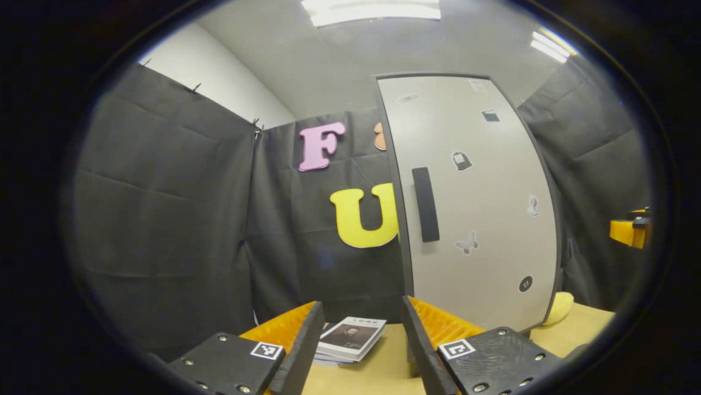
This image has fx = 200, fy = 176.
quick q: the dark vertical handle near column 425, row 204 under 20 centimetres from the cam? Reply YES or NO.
NO
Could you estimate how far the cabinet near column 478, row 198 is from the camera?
roughly 31.3 centimetres
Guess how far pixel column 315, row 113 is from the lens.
roughly 264.9 centimetres
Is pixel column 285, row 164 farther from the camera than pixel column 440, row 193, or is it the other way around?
pixel column 285, row 164
